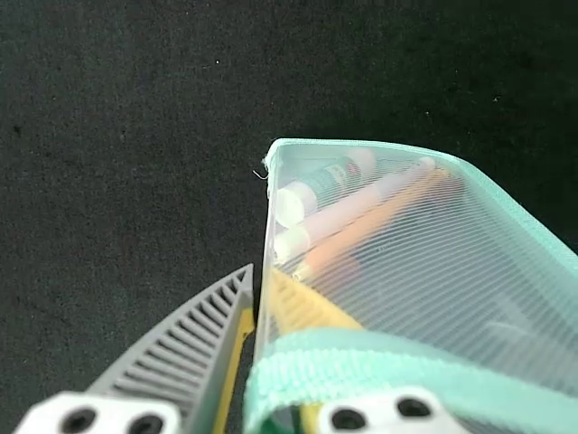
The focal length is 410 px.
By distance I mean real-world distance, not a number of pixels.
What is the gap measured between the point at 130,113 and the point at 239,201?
0.263 ft

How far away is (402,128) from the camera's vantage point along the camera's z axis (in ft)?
0.771

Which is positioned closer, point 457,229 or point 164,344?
point 164,344

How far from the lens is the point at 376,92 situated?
231 millimetres

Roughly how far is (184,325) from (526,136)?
0.733ft

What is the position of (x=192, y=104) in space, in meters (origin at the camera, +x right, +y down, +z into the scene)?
(-0.050, -0.061, 0.235)

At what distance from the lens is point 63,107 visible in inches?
9.35

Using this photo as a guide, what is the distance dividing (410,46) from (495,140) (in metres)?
0.072

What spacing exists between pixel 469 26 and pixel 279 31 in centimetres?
10.2

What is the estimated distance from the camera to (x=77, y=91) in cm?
23.5

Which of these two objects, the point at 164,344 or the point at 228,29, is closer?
the point at 164,344

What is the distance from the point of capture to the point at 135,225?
25.3cm

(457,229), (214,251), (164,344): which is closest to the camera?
(164,344)

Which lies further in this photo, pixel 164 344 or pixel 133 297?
pixel 133 297

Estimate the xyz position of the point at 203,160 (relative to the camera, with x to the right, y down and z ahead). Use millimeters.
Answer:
(-45, -30, 242)

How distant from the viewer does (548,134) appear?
235mm

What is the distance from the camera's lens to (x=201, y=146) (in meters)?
0.241

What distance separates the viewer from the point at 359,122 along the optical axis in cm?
23.5

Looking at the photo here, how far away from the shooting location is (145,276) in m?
0.261

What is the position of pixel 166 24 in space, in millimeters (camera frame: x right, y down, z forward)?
(-62, -102, 226)

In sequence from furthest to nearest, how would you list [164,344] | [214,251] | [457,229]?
1. [214,251]
2. [457,229]
3. [164,344]

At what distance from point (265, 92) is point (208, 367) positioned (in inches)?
6.96

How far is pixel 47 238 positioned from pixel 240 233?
0.120 metres
